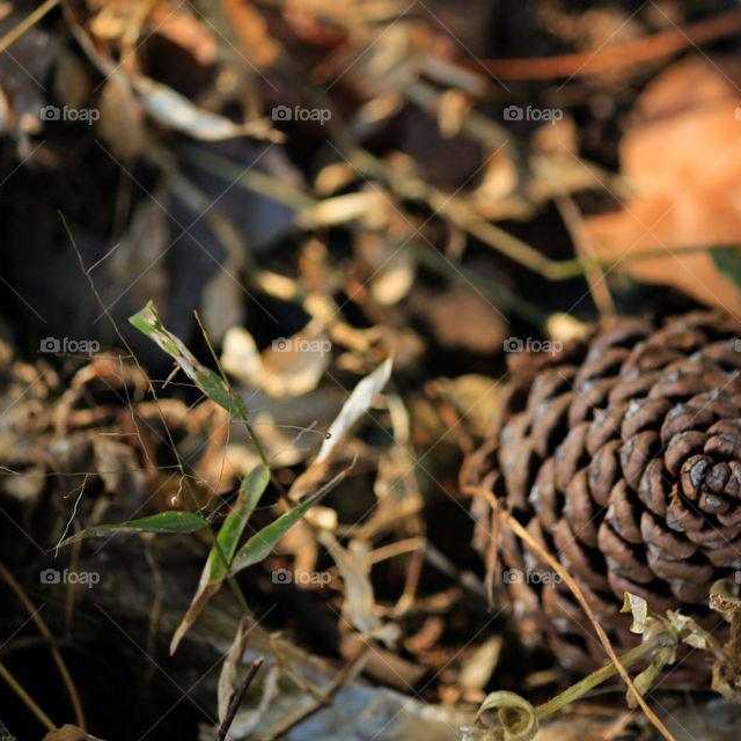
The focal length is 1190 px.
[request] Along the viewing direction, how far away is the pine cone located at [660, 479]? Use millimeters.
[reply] Approx. 183 millimetres.
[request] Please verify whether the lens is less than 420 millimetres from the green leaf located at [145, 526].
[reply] Yes.
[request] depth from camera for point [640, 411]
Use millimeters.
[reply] Approx. 188 millimetres.
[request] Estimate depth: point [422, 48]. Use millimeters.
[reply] Approx. 285 millimetres.
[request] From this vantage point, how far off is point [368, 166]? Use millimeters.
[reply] Approx. 272 millimetres.
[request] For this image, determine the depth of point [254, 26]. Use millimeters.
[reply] Approx. 269 millimetres.
